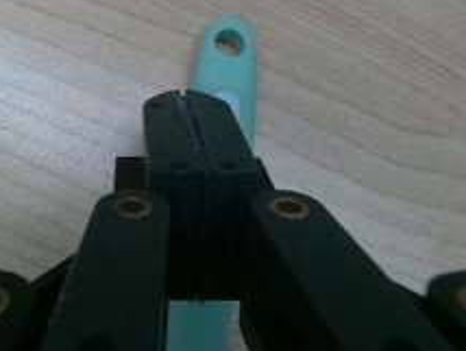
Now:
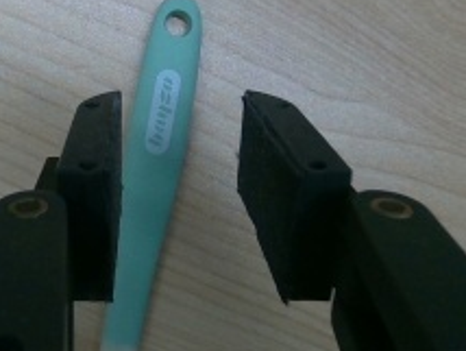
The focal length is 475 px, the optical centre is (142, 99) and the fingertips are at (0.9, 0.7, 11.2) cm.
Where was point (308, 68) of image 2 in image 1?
[379, 98]
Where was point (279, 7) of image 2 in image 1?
[338, 34]
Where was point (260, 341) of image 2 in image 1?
out of view
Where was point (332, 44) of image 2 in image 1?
[401, 73]
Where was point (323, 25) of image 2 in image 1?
[388, 52]
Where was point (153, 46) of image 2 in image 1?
[204, 67]
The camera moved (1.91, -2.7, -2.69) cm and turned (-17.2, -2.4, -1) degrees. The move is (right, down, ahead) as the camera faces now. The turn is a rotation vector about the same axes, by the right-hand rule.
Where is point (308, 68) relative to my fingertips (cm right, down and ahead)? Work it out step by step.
Match in image 1: (379, 98)
Lens distortion: small
Without the rotation = (379, 98) rotated by (17.2, 2.4, 1) degrees = (418, -46)
Disparity in y = -46 - 68 = -114 px
Pixels from centre = -46 - 99 = -145 px
Depth = (focal length * move down - pixels from centre * move ahead) / disparity = (475 * (-2.7) - (-145) * (-2.69)) / (-114) = (-1282.5 - 390.05) / (-114) = -1672.55 / (-114) = 14.7 cm
Right of the camera = (x - centre x) * depth / focal length = (308 - 142) * 14.7 / 475 = 5.1 cm
Down from the camera = (y - centre y) * depth / focal length = (68 - 99) * 14.7 / 475 = -1.0 cm
From the fingertips = (right, down, depth) - fingertips = (5.1, -1.0, 14.7) - (0.9, 0.7, 11.2) = (4.2, -1.7, 3.5) cm
Between the fingers? no
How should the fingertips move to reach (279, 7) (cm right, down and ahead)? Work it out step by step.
Match in image 1: (338, 34)
Lens distortion: small
Without the rotation = (338, 34) rotated by (17.2, 2.4, 1) degrees = (384, -121)
Disparity in y = -121 - 7 = -128 px
Pixels from centre = -121 - 99 = -220 px
Depth = (focal length * move down - pixels from centre * move ahead) / disparity = (475 * (-2.7) - (-220) * (-2.69)) / (-128) = (-1282.5 - 591.8) / (-128) = -1874.3 / (-128) = 14.6 cm
Right of the camera = (x - centre x) * depth / focal length = (279 - 142) * 14.6 / 475 = 4.2 cm
Down from the camera = (y - centre y) * depth / focal length = (7 - 99) * 14.6 / 475 = -2.8 cm
From the fingertips = (right, down, depth) - fingertips = (4.2, -2.8, 14.6) - (0.9, 0.7, 11.2) = (3.3, -3.5, 3.4) cm
Between the fingers? no
